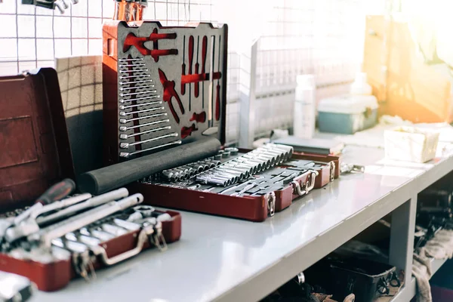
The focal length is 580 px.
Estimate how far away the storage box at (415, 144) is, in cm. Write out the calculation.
Opposite edges: (383, 141), (437, 147)
Physical size: about 19.6 cm
Size in the image = sqrt((437 - 383)^2 + (147 - 141)^2) = 54 px
Depth = focal length * physical size / size in the image = 580 * 19.6 / 54 = 210.5 cm
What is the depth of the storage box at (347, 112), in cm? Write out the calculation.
Opposite edges: (317, 115), (377, 115)
Physical size: about 27.9 cm
Size in the image = 377 - 317 = 60 px
Depth = focal length * physical size / size in the image = 580 * 27.9 / 60 = 269.7 cm
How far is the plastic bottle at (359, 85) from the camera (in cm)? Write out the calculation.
Opposite edges: (361, 72), (361, 94)
Physical size: about 11.6 cm
Size in the image = 94 - 72 = 22 px
Depth = focal length * physical size / size in the image = 580 * 11.6 / 22 = 305.8 cm
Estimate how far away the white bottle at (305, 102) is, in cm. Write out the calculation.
Opposite edges: (305, 74), (303, 138)
Physical size: about 26.8 cm
Size in the image = sqrt((305 - 303)^2 + (138 - 74)^2) = 64 px
Depth = focal length * physical size / size in the image = 580 * 26.8 / 64 = 242.9 cm
